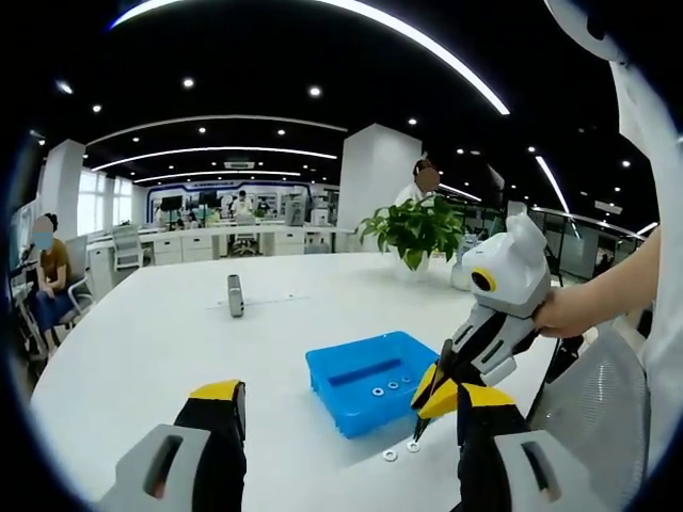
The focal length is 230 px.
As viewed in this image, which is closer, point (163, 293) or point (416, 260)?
point (163, 293)

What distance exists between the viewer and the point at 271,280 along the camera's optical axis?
2.373 feet

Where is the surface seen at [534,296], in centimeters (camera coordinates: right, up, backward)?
(14.6, -1.7, -13.9)

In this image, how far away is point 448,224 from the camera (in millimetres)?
723

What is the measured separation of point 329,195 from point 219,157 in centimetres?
303.1

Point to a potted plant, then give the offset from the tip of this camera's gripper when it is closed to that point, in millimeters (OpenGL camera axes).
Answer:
(416, 228), offset (197, 205, -568)

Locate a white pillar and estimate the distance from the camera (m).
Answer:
(374, 172), 2.832 m

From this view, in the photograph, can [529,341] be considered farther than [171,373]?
No

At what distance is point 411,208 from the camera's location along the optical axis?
76.2 centimetres

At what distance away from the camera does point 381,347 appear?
333 millimetres

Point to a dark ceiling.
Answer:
[268, 48]

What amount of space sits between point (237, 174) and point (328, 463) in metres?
5.89

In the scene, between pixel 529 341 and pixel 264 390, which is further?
pixel 264 390

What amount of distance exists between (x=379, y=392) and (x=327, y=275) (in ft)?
1.92

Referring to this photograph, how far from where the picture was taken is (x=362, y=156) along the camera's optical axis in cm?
301.8

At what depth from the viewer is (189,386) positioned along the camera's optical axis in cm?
22.7

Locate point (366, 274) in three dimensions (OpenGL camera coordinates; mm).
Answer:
(51, 1, -879)

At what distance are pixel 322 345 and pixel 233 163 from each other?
575.8 centimetres

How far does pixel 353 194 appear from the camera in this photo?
3296mm

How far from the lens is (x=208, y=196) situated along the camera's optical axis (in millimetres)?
4285
